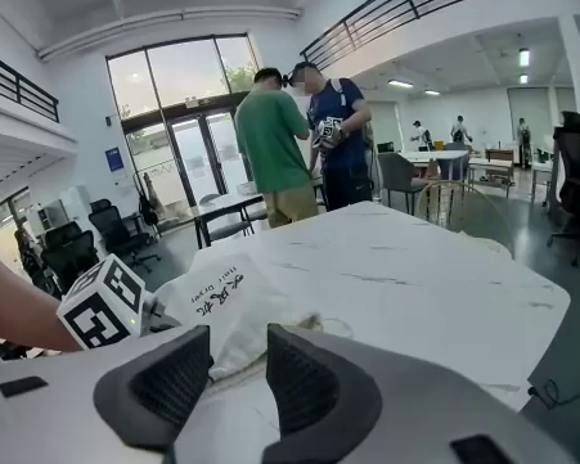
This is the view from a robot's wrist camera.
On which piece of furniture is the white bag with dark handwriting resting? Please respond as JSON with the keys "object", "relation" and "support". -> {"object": "white bag", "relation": "on", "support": "table"}
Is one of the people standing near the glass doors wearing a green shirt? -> Yes, one of the people standing there is wearing a green shirt.
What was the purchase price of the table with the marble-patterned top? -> The price of the table cannot be determined from the photo.
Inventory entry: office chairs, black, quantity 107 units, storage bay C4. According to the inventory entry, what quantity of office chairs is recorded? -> 107 units
If you measured from the camera, would the point at (269, 99) or the bag at (217, 301) be closer? -> It looks like the bag at (217, 301) is nearer.
